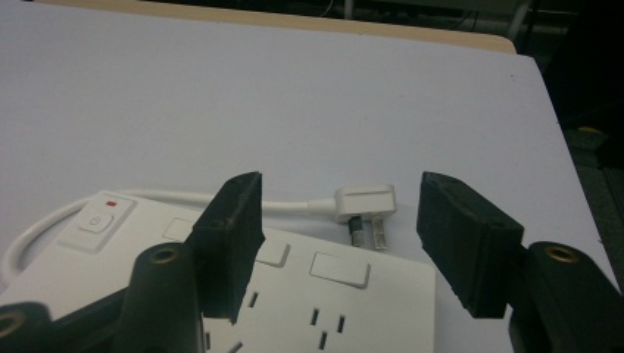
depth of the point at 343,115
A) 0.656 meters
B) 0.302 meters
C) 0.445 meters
B
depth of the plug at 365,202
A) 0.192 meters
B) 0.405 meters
A
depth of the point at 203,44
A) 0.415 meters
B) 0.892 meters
A
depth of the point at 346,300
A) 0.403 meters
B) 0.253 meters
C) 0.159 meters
C
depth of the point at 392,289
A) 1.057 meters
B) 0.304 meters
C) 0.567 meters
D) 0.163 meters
D
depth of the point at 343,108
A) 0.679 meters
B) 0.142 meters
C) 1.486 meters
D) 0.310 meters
D
